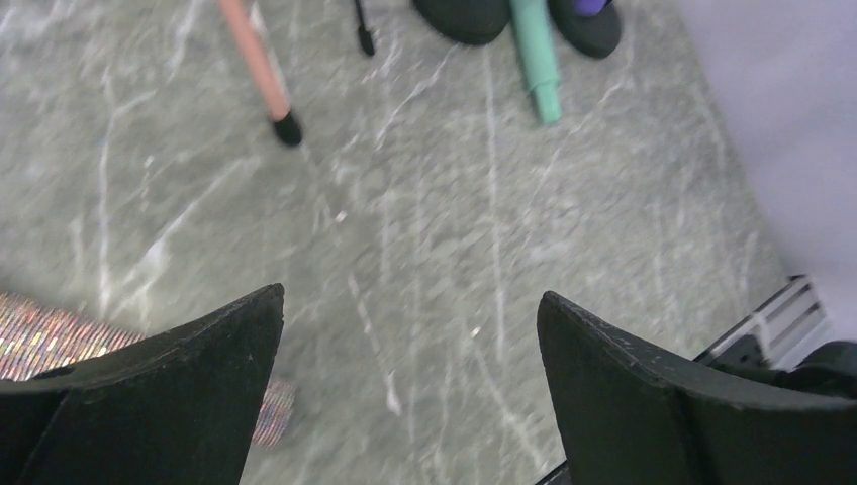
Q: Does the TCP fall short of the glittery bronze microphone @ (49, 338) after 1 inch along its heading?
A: no
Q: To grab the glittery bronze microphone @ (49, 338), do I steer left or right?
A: Left for the glittery bronze microphone @ (49, 338).
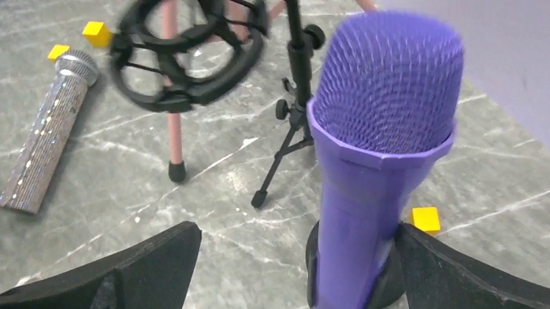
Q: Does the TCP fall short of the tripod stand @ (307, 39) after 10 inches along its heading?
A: no
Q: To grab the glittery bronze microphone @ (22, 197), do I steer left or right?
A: Left for the glittery bronze microphone @ (22, 197).
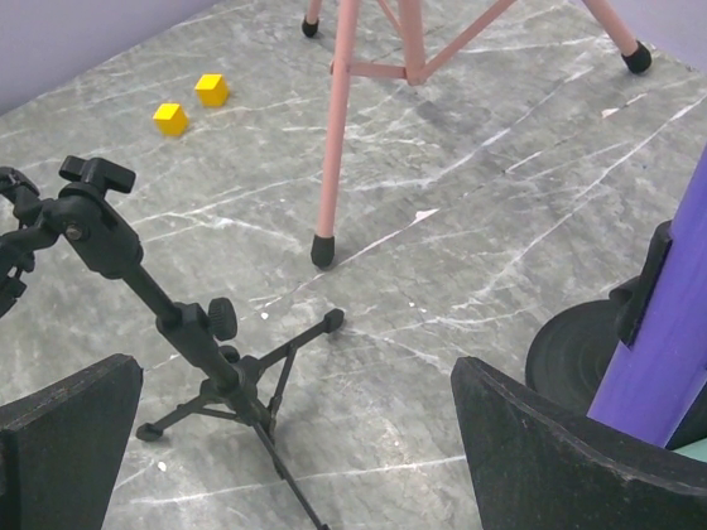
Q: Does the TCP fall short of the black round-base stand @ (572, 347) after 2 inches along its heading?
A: yes
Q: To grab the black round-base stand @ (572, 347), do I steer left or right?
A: Right for the black round-base stand @ (572, 347).
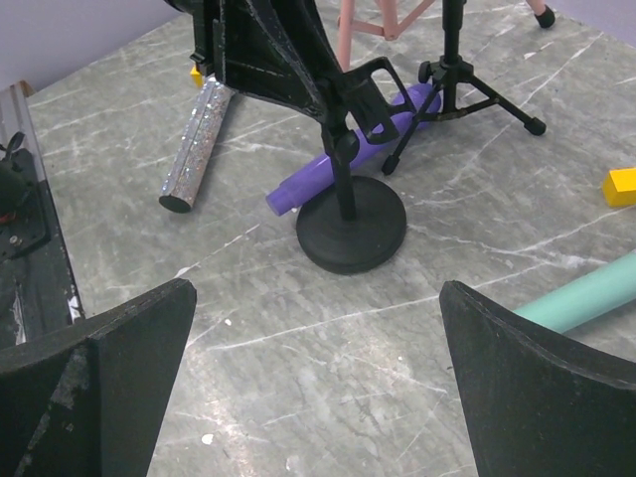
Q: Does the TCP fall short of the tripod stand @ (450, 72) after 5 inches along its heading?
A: yes
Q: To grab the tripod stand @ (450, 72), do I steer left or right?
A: Right for the tripod stand @ (450, 72).
